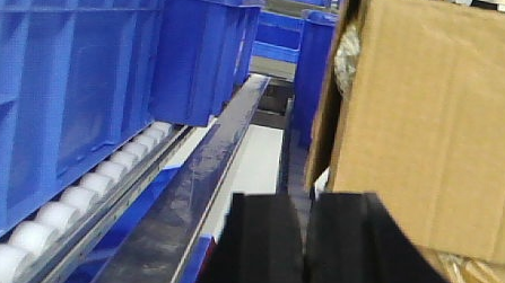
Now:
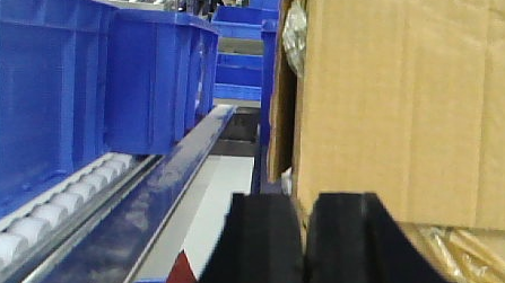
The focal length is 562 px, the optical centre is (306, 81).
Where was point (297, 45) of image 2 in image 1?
[347, 70]
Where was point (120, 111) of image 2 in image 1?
[165, 81]
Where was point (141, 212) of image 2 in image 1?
[185, 201]
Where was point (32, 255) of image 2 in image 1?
[82, 225]
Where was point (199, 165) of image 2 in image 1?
[235, 148]
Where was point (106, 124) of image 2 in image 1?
[152, 94]
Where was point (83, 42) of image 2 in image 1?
[140, 20]
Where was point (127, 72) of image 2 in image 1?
[175, 46]
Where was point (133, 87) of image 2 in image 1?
[180, 60]
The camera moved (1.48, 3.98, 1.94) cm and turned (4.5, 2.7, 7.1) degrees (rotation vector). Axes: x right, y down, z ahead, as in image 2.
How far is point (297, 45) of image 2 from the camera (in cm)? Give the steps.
Same point in image 1: (347, 70)
Lens distortion: small
Without the rotation = (347, 70) rotated by (-4.5, -2.7, -7.1) degrees = (322, 111)
Parallax in y = 111 - 45 = 66 px
Pixels from centre = 111 - 81 = 30 px
Depth = (focal length * move down - pixels from centre * move ahead) / parallax = (562 * 3.98 - 30 * 1.94) / 66 = (2236.76 - 58.2) / 66 = 2178.56 / 66 = 33.0 cm
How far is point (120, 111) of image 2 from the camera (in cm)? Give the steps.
Same point in image 1: (165, 81)
Lens distortion: small
Without the rotation = (165, 81) rotated by (-4.5, -2.7, -7.1) degrees = (140, 145)
Parallax in y = 145 - 111 = 34 px
Pixels from centre = 145 - 81 = 64 px
Depth = (focal length * move down - pixels from centre * move ahead) / parallax = (562 * 3.98 - 64 * 1.94) / 34 = (2236.76 - 124.16) / 34 = 2112.6 / 34 = 62.1 cm
